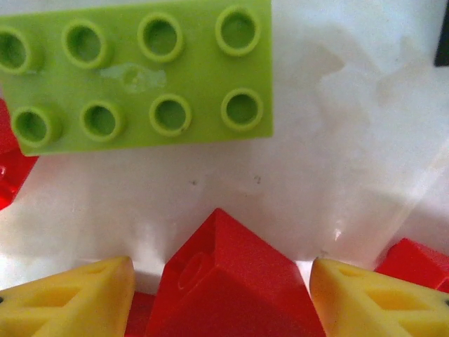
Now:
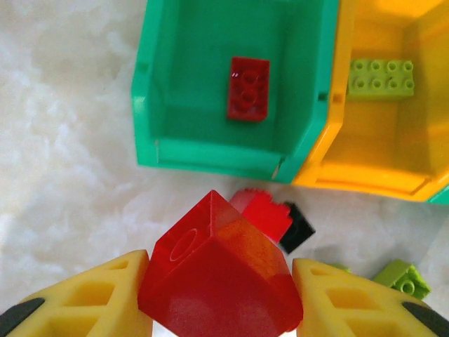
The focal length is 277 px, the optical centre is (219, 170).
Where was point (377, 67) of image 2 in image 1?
out of view
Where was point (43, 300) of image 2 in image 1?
on the gripper
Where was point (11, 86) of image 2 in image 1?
out of view
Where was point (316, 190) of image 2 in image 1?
out of view
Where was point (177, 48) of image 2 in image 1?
out of view
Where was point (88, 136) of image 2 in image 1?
out of view
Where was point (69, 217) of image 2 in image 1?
out of view
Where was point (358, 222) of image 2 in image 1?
out of view
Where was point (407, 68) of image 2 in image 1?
out of view
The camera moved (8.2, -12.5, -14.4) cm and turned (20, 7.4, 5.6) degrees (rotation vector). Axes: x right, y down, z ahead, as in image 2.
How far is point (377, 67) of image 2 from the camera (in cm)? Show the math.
Match in image 1: out of view, so can't triangulate
Estimated depth: about 24.0 cm
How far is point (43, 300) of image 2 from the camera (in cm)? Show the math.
Match in image 1: it moves with the camera, so can't triangulate
Estimated depth: about 6.3 cm
